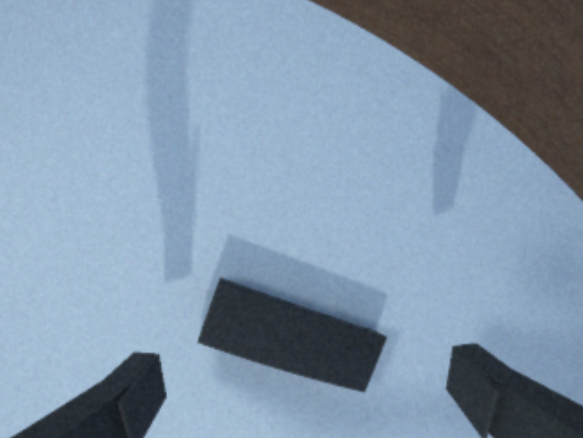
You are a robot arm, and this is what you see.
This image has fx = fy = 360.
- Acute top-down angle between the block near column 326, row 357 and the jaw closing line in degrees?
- 22 deg.
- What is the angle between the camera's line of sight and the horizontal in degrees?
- 79 deg.
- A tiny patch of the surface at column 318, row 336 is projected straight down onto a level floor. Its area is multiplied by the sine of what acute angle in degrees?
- 90 deg.
